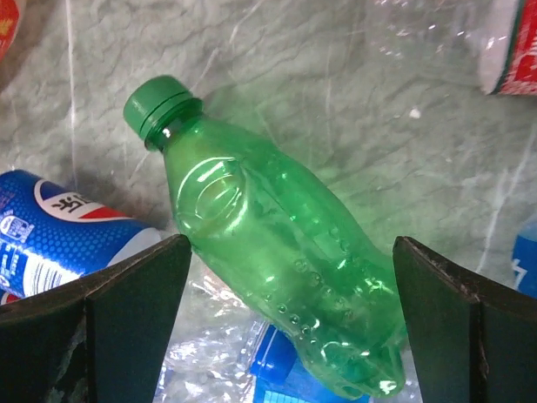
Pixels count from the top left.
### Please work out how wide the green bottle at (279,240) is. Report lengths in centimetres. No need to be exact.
Looks like 6 cm.

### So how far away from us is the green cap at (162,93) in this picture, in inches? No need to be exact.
Maybe 6 in.

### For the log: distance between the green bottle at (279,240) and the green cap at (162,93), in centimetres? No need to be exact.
Roughly 8 cm.

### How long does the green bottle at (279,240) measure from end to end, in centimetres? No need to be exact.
I'd say 16 cm.

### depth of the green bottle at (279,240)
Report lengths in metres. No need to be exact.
0.14 m or so.

